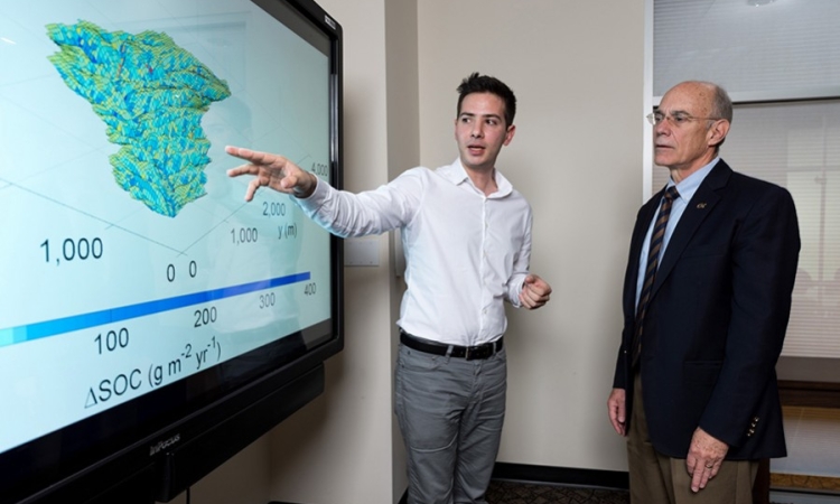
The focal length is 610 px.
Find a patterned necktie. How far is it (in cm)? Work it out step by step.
Pixel: (651, 267)
Opposite edges: (633, 363), (671, 186)
Span in the image = √((671 - 633)² + (363 - 186)²) = 181 px
Physical span ≈ 46.6 cm
Depth = focal length · physical span / span in the image = 610 · 46.6 / 181 = 157.0 cm
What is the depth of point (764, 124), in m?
2.25
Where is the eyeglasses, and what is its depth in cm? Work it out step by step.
Pixel: (675, 119)
Opposite edges: (646, 117), (720, 119)
Span in the image = √((720 - 646)² + (119 - 117)²) = 74 px
Physical span ≈ 18.8 cm
Depth = focal length · physical span / span in the image = 610 · 18.8 / 74 = 155.0 cm
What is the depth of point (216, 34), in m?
1.20
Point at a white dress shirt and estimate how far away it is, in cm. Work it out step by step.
Pixel: (441, 246)
Opposite edges: (318, 182), (518, 298)
Span in the image = √((518 - 318)² + (298 - 182)²) = 231 px
Physical span ≈ 61.3 cm
Depth = focal length · physical span / span in the image = 610 · 61.3 / 231 = 161.9 cm
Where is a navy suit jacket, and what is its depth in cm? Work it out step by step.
Pixel: (715, 317)
Opposite edges: (683, 456), (733, 171)
Span in the image = √((733 - 683)² + (456 - 171)²) = 289 px
Physical span ≈ 67.3 cm
Depth = focal length · physical span / span in the image = 610 · 67.3 / 289 = 142.1 cm
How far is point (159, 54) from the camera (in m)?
1.05
